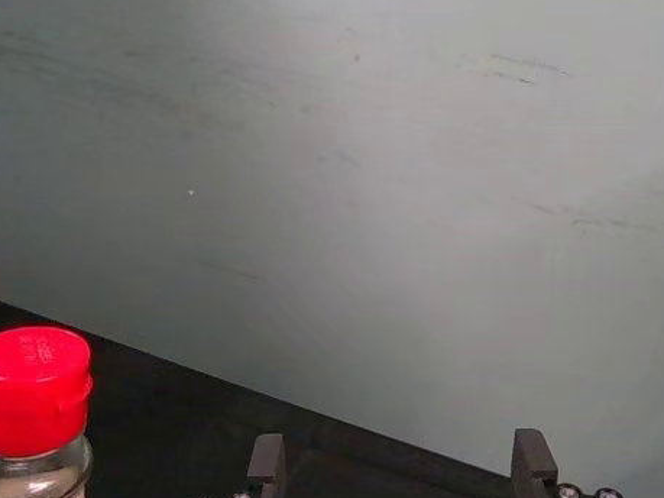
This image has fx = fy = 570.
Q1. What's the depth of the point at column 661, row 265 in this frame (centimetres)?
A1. 61.1

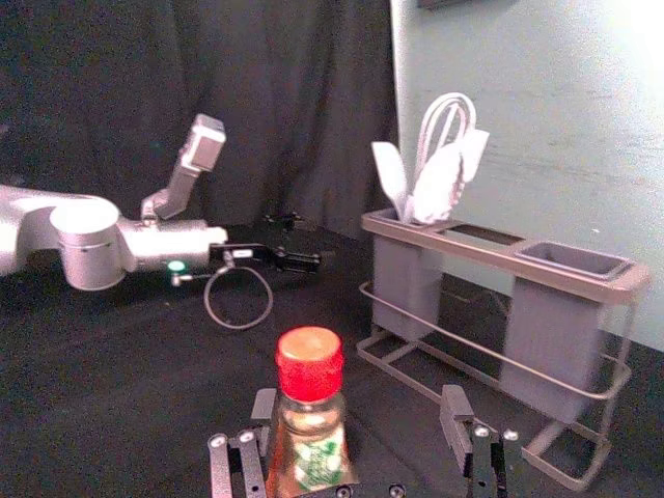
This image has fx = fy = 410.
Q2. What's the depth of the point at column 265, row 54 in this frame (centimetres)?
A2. 86.9

